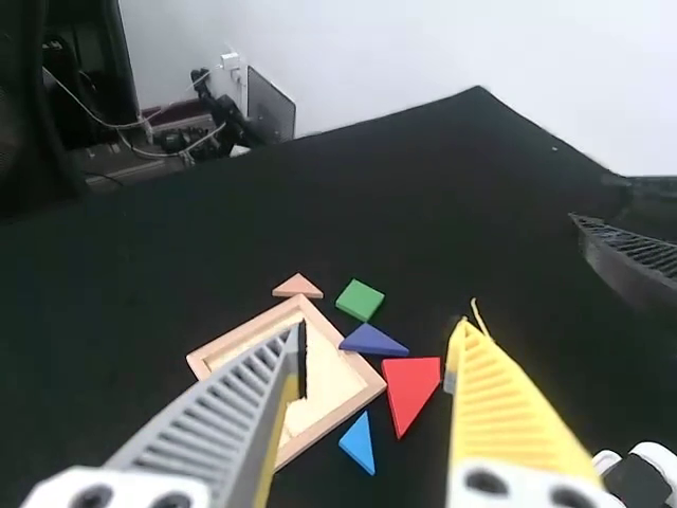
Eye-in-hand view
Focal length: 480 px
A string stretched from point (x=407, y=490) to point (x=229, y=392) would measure 31 centimeters.
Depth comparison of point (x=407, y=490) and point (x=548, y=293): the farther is point (x=548, y=293).
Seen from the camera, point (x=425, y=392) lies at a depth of 41 centimeters.
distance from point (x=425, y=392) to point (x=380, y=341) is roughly 6 centimeters
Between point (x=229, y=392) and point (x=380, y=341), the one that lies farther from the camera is point (x=380, y=341).
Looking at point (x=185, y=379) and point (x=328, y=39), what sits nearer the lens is point (x=185, y=379).
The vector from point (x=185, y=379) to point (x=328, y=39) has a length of 102 centimeters.
